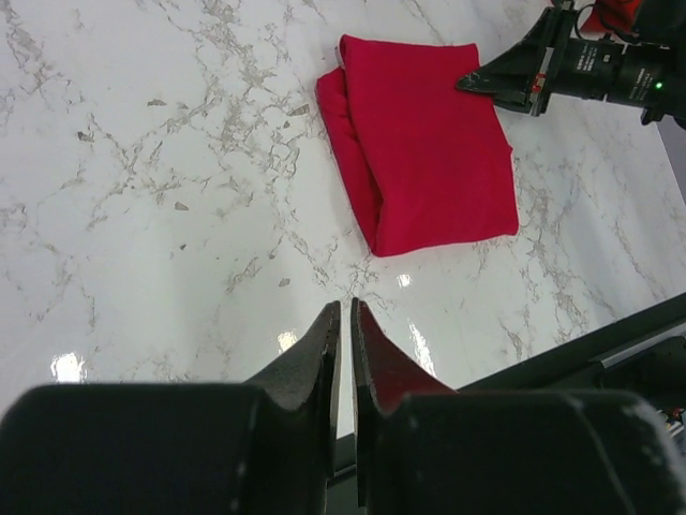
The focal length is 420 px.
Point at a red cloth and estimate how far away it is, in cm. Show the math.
Pixel: (422, 150)
Opposite edges: (400, 44), (435, 245)
Size in the image = √((435 − 400)² + (245 − 44)²) = 204 px
Actual size ≈ 22.2 cm
Distance = focal length × actual size / size in the image = 420 × 22.2 / 204 = 45.7 cm
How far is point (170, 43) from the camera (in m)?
0.36
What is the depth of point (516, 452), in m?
0.03
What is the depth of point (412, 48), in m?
0.46
